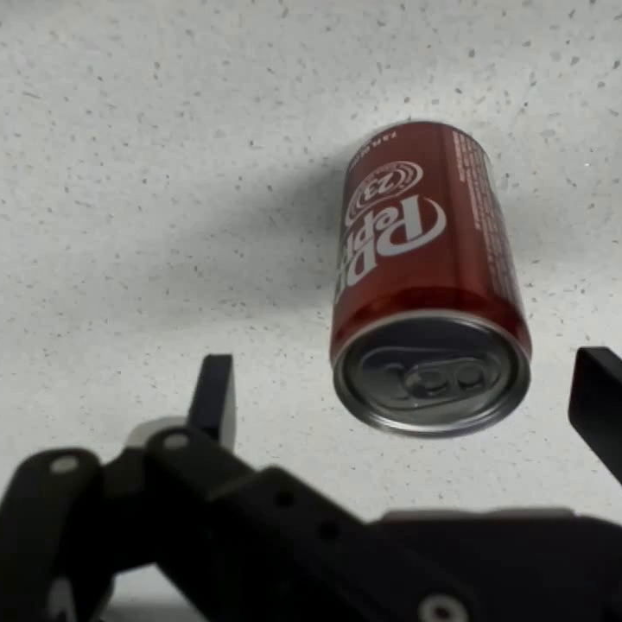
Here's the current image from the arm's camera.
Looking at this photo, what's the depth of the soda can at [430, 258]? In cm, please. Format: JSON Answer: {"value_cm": 17.2}
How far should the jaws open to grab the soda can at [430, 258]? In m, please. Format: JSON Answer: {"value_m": 0.051}
